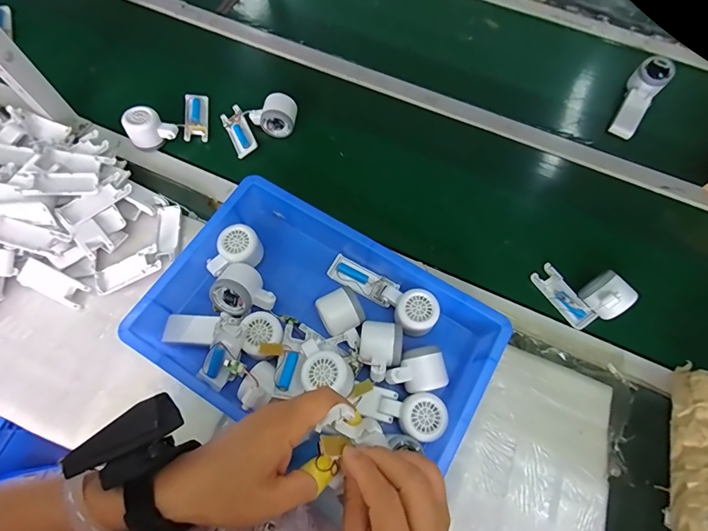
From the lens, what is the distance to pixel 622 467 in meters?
0.52

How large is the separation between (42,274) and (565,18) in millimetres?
1104

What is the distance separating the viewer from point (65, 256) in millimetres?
591

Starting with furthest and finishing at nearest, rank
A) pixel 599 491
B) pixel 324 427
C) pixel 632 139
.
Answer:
pixel 632 139 > pixel 599 491 > pixel 324 427

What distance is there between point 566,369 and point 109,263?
69.6 cm

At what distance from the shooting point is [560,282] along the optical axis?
611 mm

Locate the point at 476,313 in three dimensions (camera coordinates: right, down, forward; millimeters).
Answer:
(163, 64, 528)

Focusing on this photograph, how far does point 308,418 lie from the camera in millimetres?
276

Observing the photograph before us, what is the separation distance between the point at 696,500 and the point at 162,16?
3.750ft

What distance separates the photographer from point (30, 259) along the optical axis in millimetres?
591

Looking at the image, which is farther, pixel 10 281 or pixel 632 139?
pixel 632 139

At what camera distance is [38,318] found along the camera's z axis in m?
0.57

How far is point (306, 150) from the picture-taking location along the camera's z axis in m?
0.81

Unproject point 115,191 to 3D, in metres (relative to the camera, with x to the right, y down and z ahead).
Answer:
(-0.372, -0.115, 0.620)

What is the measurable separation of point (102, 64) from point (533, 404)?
98.1cm

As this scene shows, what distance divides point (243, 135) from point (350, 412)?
570 mm

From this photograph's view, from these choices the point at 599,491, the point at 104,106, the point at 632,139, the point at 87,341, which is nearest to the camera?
the point at 599,491

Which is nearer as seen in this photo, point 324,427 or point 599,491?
point 324,427

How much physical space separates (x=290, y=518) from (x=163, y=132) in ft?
2.02

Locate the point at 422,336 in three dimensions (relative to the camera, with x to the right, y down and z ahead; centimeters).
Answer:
(9.8, 10.1, 56.9)

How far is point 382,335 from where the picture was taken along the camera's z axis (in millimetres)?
525

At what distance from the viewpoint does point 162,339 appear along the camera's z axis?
0.55m
